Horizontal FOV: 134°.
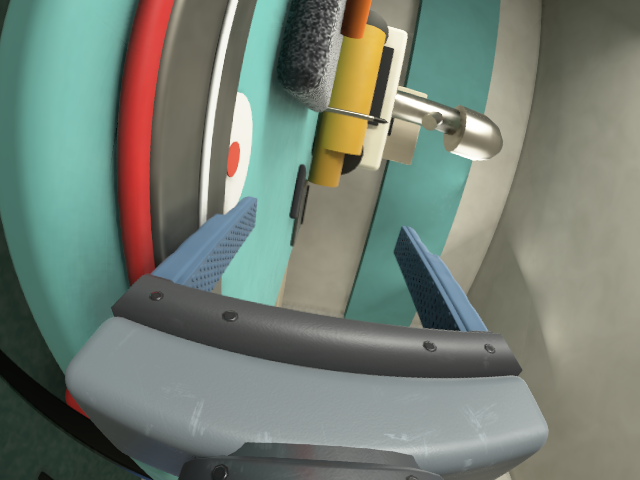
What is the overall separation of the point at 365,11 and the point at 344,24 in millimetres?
42

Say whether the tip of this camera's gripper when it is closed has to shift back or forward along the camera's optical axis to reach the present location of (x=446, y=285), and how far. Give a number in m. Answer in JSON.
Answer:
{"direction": "back", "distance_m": 0.079}

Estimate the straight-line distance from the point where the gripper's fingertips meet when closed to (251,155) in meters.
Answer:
0.13

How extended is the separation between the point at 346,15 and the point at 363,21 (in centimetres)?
2.9

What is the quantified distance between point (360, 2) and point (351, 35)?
0.204 feet

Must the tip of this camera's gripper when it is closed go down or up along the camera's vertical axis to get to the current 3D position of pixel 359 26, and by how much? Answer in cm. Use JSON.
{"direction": "up", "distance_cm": 33.1}

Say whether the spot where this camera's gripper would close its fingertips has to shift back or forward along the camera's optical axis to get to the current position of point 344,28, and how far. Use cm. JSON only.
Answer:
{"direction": "forward", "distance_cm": 14.1}

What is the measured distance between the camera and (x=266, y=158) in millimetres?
355

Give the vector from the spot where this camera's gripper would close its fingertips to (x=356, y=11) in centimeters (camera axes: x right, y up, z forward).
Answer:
(5.1, 34.3, 10.8)

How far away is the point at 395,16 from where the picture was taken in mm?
1955

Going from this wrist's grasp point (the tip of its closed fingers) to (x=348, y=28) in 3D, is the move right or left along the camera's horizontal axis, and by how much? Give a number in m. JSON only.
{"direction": "right", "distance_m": 0.040}

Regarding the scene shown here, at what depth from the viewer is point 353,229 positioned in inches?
113.44

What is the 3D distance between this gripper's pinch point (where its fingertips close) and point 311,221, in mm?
2665

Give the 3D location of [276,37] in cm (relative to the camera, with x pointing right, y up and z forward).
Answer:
(-4.7, 22.0, 23.7)

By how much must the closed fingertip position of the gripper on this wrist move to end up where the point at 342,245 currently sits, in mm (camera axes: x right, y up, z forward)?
(239, -71, 2754)

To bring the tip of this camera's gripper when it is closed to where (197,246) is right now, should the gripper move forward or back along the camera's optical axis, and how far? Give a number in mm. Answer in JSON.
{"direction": "back", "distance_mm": 89}

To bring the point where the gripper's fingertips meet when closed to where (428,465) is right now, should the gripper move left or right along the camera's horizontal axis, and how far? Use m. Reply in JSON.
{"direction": "right", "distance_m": 0.016}

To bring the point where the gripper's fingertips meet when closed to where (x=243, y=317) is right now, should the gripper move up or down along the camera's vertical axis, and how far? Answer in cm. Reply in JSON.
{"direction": "down", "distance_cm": 3.2}

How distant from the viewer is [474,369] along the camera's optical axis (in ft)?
0.21

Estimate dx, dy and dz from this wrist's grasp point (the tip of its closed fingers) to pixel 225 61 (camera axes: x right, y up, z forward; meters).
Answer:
(-0.057, 0.086, -0.088)
